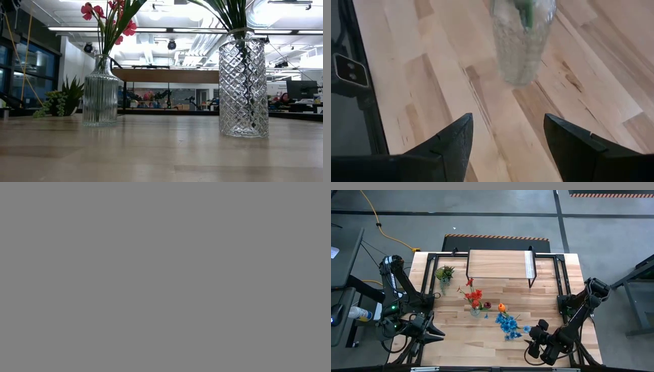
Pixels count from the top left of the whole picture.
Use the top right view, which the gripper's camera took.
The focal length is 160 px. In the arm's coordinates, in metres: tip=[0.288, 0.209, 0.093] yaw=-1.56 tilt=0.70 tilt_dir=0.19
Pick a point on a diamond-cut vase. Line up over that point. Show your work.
Diamond-cut vase: pixel (523, 40)
Going straight down, the gripper lands at: (516, 131)
Error right in the picture ≈ 0.012 m
Error up in the picture ≈ 0.063 m
Picture right, in the arm's axes = (cos(yaw), sin(yaw)) = (cos(-1.56), sin(-1.56)) = (0.011, -1.000)
Picture up, in the arm's axes = (-sin(yaw), cos(yaw)) = (1.000, 0.011)
Move = error right * picture right + error up * picture up = 0.012 * (0.011, -1.000) + 0.063 * (1.000, 0.011) = (0.063, -0.011) m
Target = tip + move = (0.288, 0.209) + (0.063, -0.011) = (0.351, 0.198) m
Length of the move = sqrt(0.063^2 + (-0.011)^2) = 0.064 m
Already lined up (within 0.02 m)? 0.064 >= 0.02, so no
